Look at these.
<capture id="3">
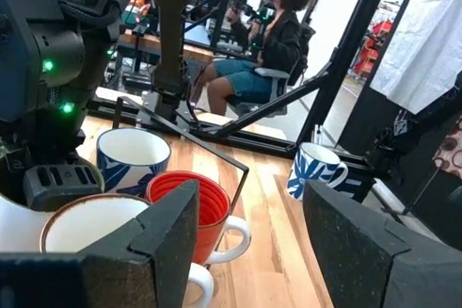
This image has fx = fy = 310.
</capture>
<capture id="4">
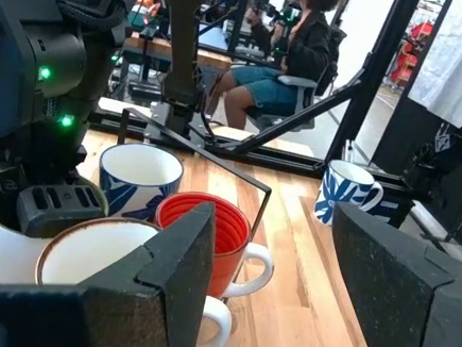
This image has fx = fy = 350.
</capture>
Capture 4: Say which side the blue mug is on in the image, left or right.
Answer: left
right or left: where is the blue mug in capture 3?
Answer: left
